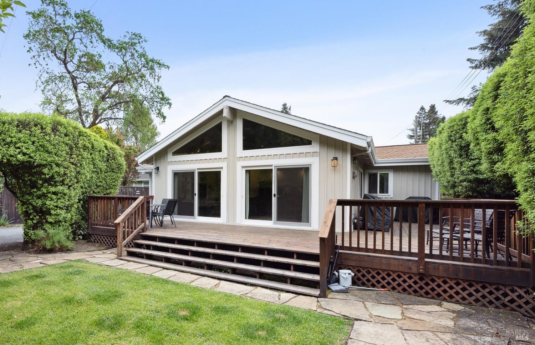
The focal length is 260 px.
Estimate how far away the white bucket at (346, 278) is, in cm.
394.1
